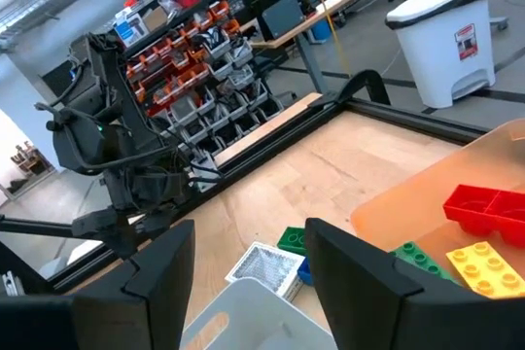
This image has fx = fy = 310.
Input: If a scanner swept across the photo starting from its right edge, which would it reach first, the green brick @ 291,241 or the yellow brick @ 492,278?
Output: The yellow brick
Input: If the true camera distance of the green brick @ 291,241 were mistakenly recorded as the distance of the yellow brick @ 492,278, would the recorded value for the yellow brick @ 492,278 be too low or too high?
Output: Too high
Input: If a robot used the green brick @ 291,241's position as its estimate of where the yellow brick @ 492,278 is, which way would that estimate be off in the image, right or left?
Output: Left
